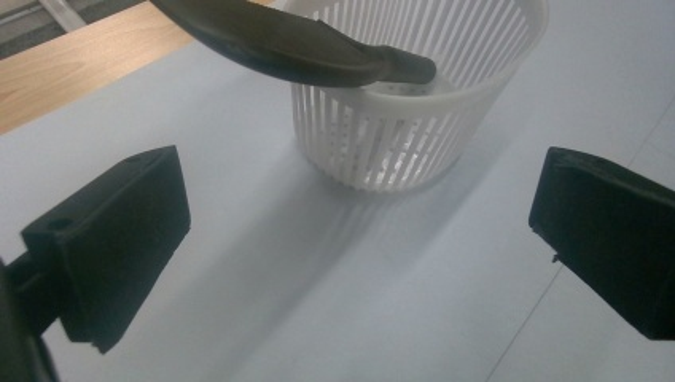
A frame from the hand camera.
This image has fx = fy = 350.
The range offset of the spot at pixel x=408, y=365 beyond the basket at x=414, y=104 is 1.5 inches.
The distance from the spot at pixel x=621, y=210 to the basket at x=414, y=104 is 3.3 inches.
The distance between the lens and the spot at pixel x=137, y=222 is 2.7 inches.
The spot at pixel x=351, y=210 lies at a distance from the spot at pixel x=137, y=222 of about 6.0 inches.
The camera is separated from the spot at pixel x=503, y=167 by 9.3 inches.
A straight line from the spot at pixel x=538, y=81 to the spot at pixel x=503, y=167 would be 3.9 inches long.
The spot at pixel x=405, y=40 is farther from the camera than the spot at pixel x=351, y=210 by 1.4 inches.
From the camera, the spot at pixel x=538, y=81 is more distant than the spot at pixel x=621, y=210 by 8.4 inches.
